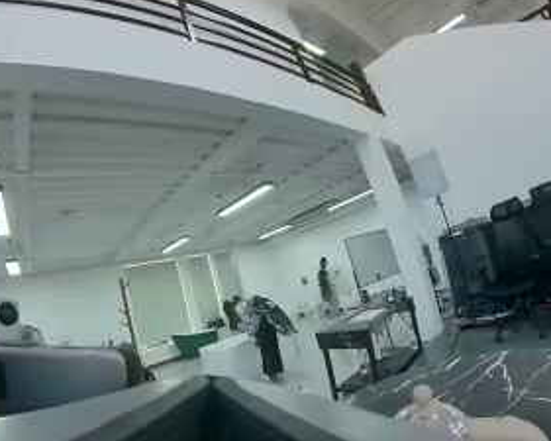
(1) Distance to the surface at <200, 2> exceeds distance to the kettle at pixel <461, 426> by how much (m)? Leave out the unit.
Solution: 2.2
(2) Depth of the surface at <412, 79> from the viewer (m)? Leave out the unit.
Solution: 4.0
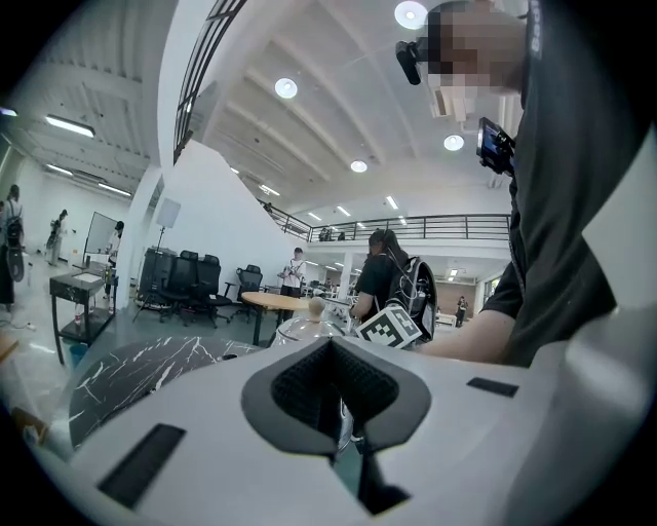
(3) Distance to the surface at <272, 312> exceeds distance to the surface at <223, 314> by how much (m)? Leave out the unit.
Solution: 1.4
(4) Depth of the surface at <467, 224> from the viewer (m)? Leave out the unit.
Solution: 3.6
